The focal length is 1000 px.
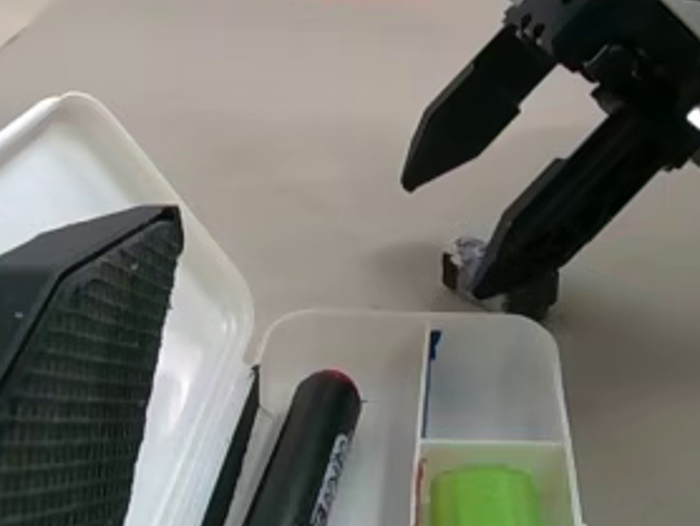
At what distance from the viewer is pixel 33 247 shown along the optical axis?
0.288 feet

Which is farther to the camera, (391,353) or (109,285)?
(391,353)

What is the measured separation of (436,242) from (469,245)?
0.04 metres

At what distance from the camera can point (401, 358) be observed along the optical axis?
294mm

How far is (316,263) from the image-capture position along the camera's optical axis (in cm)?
35.8

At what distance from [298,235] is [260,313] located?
0.170ft

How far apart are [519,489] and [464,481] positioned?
0.01 meters

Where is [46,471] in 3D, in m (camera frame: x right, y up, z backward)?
(-0.021, -0.015, -0.074)

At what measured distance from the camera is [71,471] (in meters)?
0.08

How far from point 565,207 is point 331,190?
137mm

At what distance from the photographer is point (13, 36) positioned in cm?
63.9

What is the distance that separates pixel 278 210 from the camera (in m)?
0.39

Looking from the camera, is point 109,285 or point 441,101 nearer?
point 109,285

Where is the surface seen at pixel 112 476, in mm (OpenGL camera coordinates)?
(-20, -18, -88)

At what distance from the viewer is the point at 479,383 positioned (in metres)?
0.28

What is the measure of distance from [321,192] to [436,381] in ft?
0.46

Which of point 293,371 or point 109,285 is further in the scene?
point 293,371

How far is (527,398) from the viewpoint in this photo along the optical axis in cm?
27.7

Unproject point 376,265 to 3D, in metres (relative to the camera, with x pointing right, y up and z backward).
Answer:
(0.010, -0.001, -0.355)

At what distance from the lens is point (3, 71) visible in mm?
575

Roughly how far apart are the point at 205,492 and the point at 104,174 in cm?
8.7
